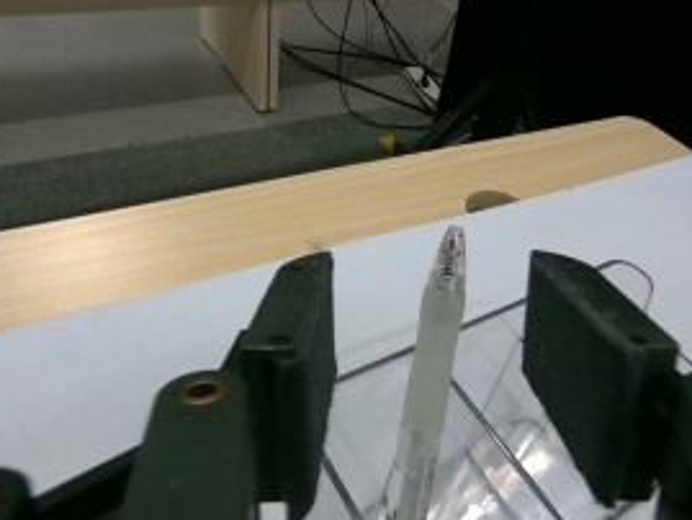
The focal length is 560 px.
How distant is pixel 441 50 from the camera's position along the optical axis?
1.853 metres

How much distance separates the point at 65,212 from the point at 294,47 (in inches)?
41.27

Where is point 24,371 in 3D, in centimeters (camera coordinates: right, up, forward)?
(-14.0, -4.9, 25.3)

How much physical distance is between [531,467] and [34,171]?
4.935ft

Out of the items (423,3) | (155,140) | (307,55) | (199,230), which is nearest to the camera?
(199,230)

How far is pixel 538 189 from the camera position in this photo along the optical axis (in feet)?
1.414

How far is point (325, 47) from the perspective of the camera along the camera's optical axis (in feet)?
6.712

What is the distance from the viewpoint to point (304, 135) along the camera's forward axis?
1686 millimetres

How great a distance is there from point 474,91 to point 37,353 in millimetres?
1223

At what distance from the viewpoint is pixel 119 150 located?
1.535 meters

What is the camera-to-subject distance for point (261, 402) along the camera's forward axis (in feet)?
0.241

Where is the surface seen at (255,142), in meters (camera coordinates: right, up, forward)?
(-0.255, 0.337, 1.629)

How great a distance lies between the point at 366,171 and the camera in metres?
0.425

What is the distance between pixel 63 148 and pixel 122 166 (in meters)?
0.175

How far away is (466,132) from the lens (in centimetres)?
135.4

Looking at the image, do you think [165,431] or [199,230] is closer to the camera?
[165,431]

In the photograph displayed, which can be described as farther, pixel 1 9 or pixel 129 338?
pixel 1 9
